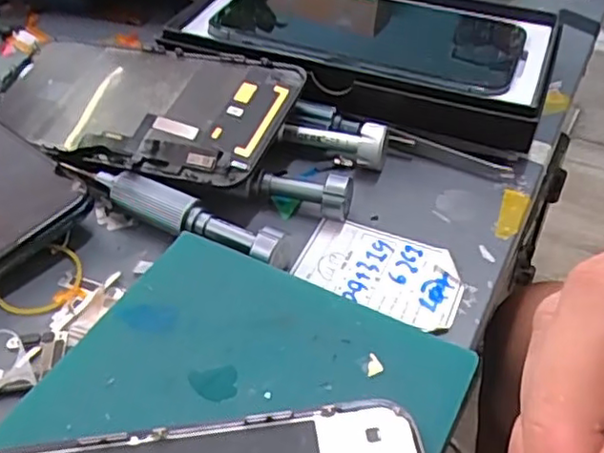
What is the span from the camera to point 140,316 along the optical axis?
20.1cm

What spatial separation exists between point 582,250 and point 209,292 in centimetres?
122.3

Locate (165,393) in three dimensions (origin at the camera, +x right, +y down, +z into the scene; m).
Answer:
(-0.038, 0.047, 0.181)

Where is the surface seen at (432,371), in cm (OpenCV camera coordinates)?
(3.8, 4.2, 18.6)

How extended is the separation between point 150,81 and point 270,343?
0.493 feet

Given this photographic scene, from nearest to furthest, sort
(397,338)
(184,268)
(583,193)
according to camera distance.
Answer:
1. (397,338)
2. (184,268)
3. (583,193)

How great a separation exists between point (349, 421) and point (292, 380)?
0.070 feet

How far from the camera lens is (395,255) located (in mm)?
241

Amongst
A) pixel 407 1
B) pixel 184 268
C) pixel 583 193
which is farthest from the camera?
pixel 583 193

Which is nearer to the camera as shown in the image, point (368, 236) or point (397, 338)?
point (397, 338)

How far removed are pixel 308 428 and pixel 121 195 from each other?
124 millimetres

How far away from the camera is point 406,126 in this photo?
281mm

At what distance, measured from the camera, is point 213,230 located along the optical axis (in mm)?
237

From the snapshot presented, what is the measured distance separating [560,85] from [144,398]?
0.25 metres

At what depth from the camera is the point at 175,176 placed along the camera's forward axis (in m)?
0.25

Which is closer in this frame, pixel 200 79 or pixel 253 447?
pixel 253 447

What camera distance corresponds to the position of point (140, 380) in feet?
0.61

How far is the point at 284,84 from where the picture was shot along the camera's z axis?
10.64 inches

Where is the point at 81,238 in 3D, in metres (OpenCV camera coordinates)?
(-0.085, 0.005, 0.250)

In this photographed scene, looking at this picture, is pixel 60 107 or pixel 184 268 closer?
pixel 184 268

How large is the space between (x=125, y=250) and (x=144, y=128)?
52 mm

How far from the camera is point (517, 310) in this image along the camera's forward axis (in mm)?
519

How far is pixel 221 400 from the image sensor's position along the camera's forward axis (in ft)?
0.59
